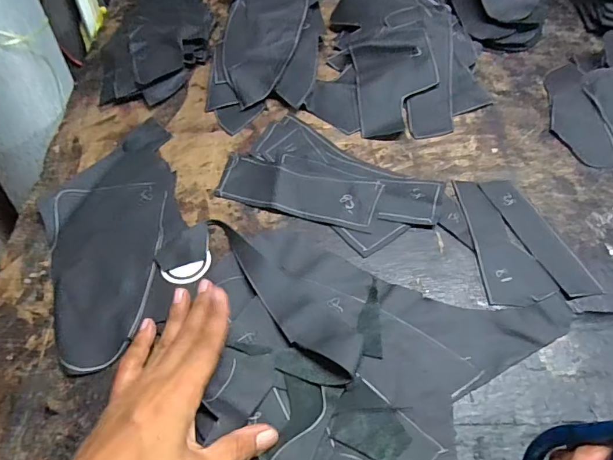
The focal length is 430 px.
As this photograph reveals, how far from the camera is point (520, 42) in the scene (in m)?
0.460

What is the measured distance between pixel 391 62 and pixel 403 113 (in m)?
0.057

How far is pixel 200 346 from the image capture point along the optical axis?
27.8cm

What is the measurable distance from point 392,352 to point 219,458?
5.17 inches

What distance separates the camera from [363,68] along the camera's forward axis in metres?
0.445

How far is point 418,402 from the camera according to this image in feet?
0.933

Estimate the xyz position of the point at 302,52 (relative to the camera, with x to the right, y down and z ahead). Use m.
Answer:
(-0.004, -0.180, 0.438)

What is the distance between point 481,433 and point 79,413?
0.878ft

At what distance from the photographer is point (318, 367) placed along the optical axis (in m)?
0.296

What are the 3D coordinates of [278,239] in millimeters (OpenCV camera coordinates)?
(-23, 7, 356)

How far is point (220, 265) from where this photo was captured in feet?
1.146

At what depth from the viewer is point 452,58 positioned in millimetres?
436

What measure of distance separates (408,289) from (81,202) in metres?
0.293

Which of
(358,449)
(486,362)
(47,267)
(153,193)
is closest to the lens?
(358,449)

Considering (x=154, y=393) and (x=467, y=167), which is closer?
(x=154, y=393)

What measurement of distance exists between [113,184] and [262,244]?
0.158 metres

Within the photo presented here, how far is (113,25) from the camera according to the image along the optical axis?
21.00 inches

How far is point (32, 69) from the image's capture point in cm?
42.0

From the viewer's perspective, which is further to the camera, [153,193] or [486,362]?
[153,193]

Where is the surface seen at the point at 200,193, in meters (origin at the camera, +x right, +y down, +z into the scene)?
(-0.096, -0.033, 0.391)

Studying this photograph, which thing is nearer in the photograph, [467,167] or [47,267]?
[47,267]

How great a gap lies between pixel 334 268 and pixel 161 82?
0.920ft

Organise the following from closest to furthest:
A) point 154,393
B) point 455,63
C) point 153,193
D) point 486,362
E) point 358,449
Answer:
point 154,393 < point 358,449 < point 486,362 < point 153,193 < point 455,63
